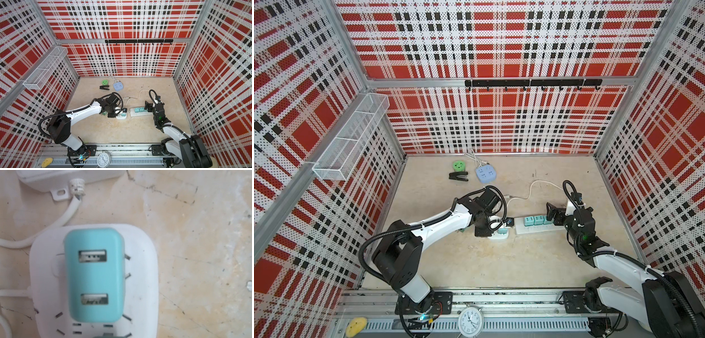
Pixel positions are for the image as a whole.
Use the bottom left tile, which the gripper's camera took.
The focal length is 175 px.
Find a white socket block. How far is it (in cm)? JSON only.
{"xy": [142, 277], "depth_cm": 12.0}
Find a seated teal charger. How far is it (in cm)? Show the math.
Pixel: (94, 277)
Edge pixels: (93, 228), (96, 322)
Apparent span = sqrt((96 - 93)**2 + (322 - 228)**2) = 94 px
Actual span ~ 3.9 cm
Depth = focal length * actual span / apparent span = 175 * 3.9 / 94 = 7.3 cm
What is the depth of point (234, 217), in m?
0.129
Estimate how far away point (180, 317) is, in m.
0.150
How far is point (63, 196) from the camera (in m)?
0.144
